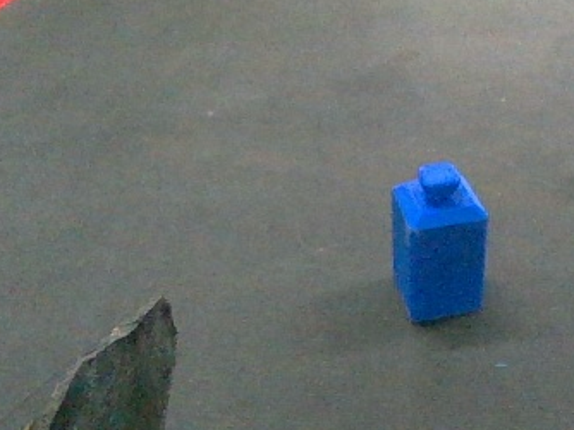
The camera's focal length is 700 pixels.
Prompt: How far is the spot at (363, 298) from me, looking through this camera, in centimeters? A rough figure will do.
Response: 44 centimeters or so.

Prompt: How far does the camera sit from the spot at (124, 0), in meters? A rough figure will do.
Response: Roughly 1.01 meters from the viewpoint.

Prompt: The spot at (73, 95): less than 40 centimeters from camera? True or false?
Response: False.

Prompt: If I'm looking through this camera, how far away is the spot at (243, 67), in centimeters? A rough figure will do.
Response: Roughly 78 centimeters.

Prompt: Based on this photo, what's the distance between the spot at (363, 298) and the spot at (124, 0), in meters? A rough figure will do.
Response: Around 0.73 meters.

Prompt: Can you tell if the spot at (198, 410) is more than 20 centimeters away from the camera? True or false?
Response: True.

